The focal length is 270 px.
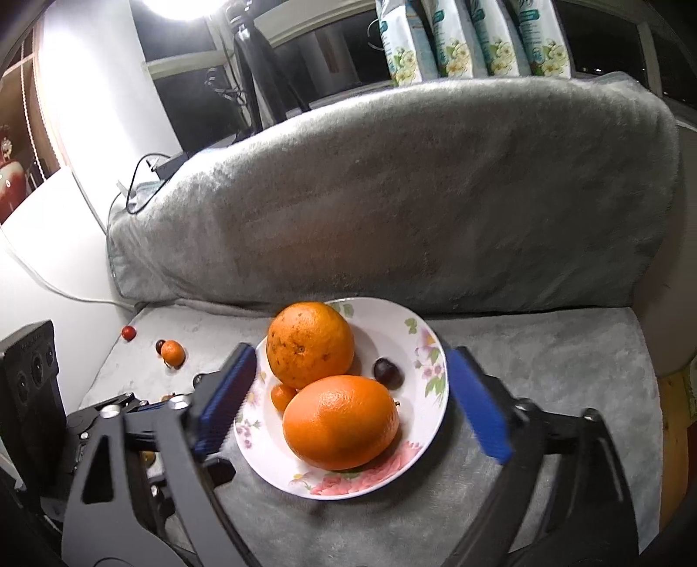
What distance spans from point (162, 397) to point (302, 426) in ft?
0.840

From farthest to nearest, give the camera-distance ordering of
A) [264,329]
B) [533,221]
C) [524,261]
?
1. [264,329]
2. [524,261]
3. [533,221]

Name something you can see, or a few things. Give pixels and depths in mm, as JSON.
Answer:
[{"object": "dark plum", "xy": [388, 373], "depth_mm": 196}]

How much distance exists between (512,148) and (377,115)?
0.089m

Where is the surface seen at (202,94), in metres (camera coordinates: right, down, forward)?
(-0.515, -0.631, 0.672)

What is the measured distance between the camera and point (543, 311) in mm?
201

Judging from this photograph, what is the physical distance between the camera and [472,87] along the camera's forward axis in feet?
0.404

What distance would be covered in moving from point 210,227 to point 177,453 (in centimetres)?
23.6

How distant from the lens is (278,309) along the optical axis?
1.046ft

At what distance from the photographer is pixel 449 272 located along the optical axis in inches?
8.38

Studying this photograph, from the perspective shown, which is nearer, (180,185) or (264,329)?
(180,185)

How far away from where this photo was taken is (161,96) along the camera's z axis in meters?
0.518

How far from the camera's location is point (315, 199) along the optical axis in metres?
0.200

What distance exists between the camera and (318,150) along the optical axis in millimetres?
174

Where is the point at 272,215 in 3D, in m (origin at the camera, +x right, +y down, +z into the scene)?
(-0.066, -0.051, 0.218)

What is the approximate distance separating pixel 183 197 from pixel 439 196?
0.250 metres

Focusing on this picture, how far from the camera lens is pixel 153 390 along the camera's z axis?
0.279m
